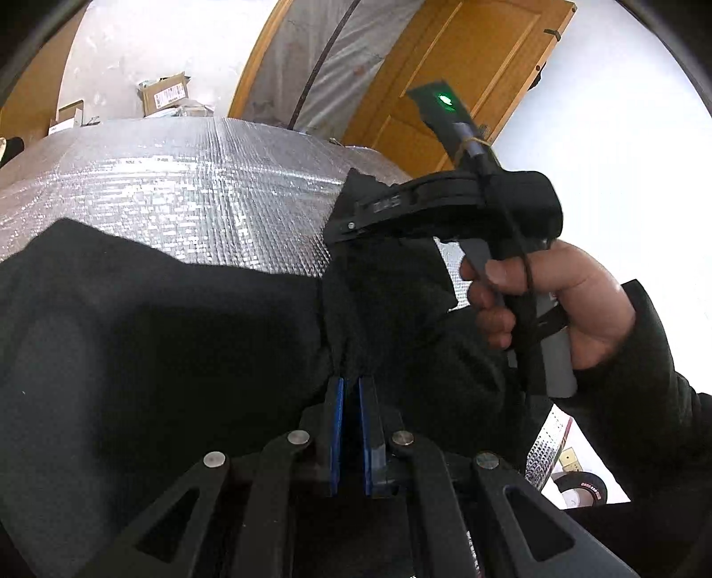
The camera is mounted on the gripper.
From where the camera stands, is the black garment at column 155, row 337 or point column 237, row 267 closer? The black garment at column 155, row 337.
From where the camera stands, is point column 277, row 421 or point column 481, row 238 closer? Point column 277, row 421.
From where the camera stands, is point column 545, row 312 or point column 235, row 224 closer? Point column 545, row 312.
